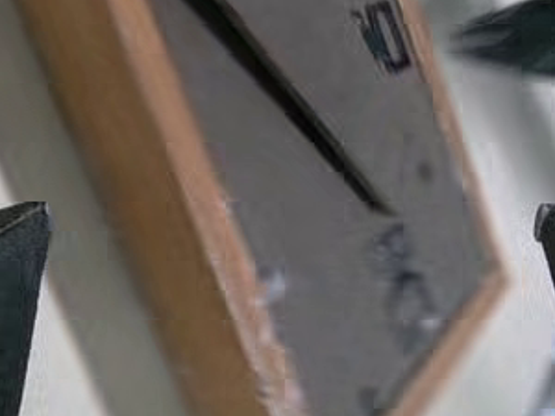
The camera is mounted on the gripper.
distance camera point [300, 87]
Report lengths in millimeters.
Somewhere near 158 mm.
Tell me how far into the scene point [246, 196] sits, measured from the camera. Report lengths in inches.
Looks like 5.5 in.
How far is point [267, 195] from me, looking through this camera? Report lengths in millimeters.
That's 145 mm.
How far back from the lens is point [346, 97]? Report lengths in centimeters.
About 17.7 cm from the camera.
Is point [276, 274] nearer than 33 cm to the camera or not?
yes
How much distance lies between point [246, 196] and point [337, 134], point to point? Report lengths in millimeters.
They're about 38 mm apart.
